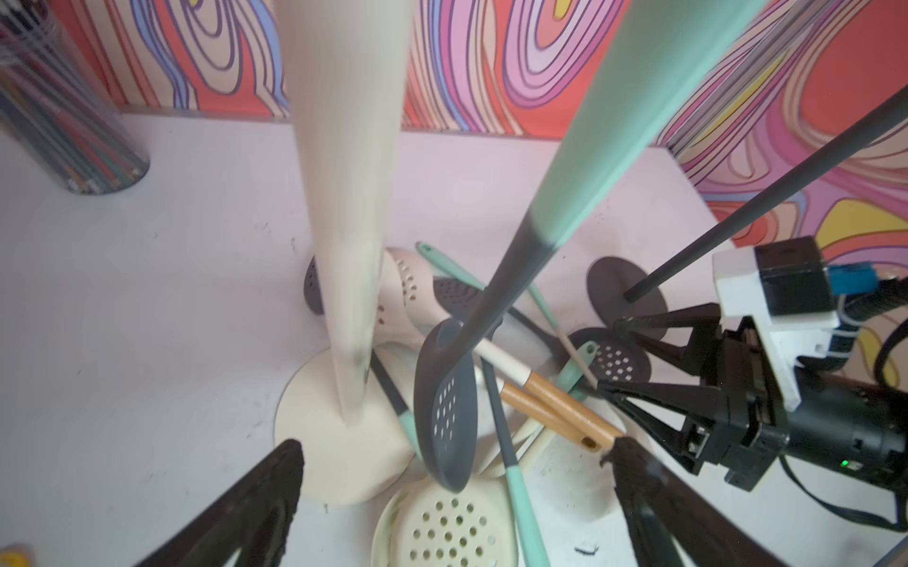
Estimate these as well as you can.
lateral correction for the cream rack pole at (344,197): left
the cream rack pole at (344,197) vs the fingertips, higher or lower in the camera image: higher
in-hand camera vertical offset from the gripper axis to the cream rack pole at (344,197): 7.3 cm up
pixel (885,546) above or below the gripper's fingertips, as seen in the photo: below
